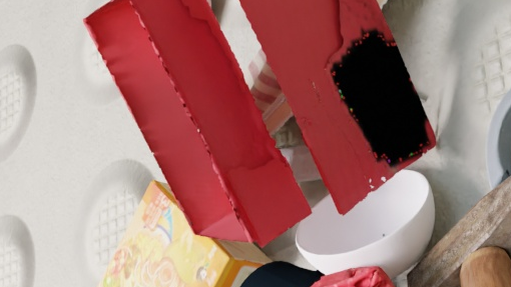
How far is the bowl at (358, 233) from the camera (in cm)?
72.7
